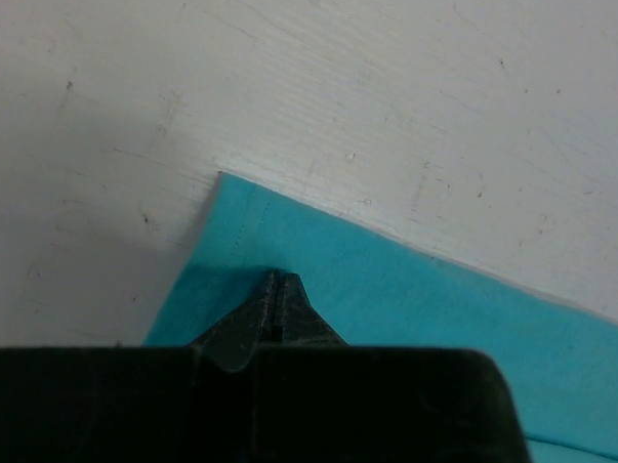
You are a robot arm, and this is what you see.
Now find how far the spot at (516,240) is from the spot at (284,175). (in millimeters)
121
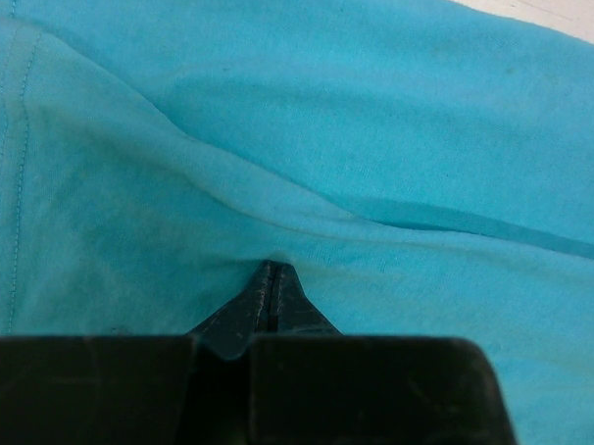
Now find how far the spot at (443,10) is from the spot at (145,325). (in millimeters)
158
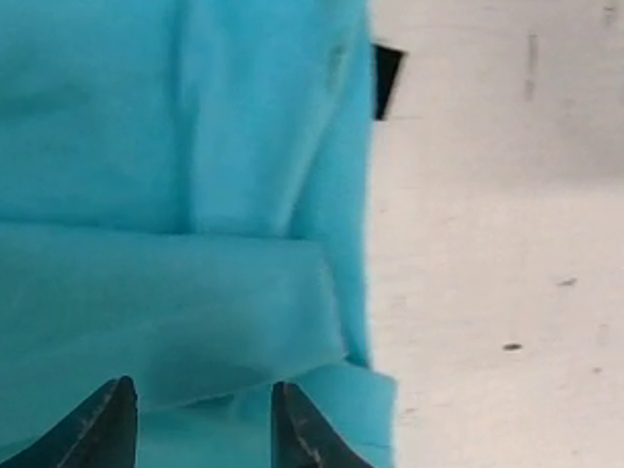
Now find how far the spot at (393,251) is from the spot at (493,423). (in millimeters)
57
